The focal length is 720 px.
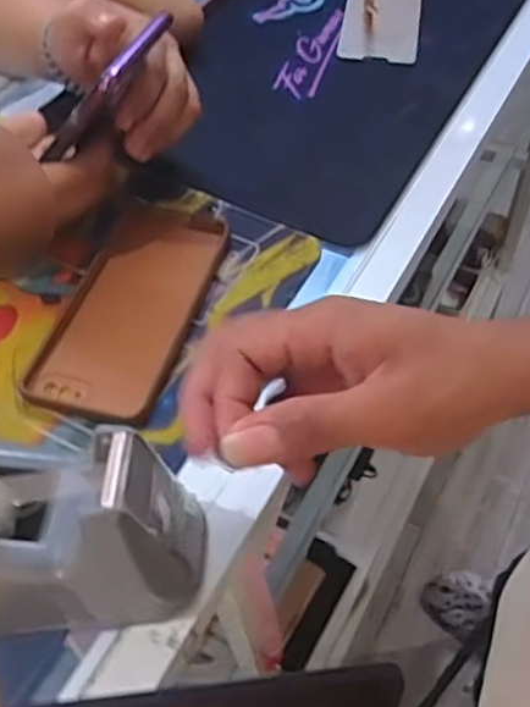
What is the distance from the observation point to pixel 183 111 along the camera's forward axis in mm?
448

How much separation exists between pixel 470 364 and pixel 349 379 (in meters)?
0.050

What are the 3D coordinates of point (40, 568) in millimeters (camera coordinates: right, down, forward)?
(-92, 88, 325)

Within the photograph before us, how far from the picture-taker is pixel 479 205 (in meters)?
1.244

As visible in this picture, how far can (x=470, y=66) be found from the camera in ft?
2.005

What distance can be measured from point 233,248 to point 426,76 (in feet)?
0.855

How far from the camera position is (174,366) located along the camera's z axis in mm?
445

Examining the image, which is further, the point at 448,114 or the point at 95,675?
the point at 448,114

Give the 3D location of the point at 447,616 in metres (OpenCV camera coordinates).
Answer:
(0.327, 0.461, 1.307)

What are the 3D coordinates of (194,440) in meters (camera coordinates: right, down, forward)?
(-0.029, 0.035, 0.316)

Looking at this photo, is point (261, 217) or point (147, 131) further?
point (261, 217)

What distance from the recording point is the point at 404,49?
0.604 metres

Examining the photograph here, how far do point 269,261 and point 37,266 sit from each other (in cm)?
15.1

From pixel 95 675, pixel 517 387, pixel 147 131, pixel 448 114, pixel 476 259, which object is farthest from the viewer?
pixel 476 259

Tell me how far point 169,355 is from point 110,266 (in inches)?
3.35

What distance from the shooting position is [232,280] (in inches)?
18.73

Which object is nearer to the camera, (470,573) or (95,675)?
(95,675)

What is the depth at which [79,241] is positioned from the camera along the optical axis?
1.636 ft

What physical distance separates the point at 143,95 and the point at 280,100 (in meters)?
0.196

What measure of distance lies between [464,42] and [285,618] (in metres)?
0.836

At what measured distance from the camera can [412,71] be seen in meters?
0.599

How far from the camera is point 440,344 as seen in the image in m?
0.291

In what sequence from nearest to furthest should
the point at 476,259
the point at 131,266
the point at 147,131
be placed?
the point at 147,131 < the point at 131,266 < the point at 476,259
